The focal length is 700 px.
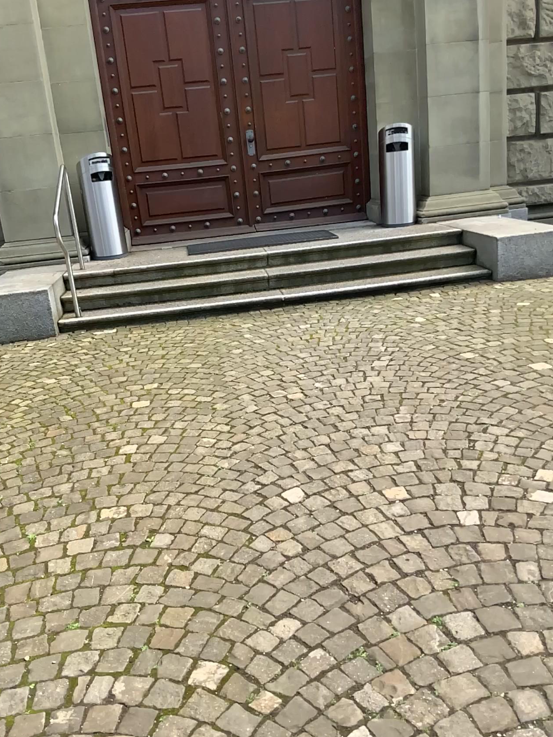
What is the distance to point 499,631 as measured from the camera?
2000 millimetres

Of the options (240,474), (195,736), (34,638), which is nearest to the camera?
(195,736)

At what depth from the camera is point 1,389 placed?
464 centimetres

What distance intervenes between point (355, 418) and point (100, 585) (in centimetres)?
163

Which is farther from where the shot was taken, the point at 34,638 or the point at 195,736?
the point at 34,638

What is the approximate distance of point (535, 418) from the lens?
331cm

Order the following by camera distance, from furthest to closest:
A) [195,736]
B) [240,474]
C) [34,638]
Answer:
[240,474]
[34,638]
[195,736]

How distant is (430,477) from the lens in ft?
9.50

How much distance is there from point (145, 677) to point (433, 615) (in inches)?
33.5

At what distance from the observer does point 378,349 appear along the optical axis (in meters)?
4.60

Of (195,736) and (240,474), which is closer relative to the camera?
(195,736)

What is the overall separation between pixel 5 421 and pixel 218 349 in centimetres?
156

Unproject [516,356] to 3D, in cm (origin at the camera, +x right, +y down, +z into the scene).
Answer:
(142, -7, 415)

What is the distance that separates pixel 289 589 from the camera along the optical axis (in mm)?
2287

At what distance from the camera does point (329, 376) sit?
13.8ft

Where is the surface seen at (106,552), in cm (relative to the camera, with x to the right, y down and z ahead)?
(-63, 68, 258)

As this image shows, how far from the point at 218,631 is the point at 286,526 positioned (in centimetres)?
61

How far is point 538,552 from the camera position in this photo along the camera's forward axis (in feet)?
7.63

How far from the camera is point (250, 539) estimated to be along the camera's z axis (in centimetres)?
259

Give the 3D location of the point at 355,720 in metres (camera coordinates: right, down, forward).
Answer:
(0.20, 0.87, 1.75)

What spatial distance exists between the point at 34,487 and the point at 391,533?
64.7 inches

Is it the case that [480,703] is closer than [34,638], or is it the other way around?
[480,703]

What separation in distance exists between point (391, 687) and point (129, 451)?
6.37ft
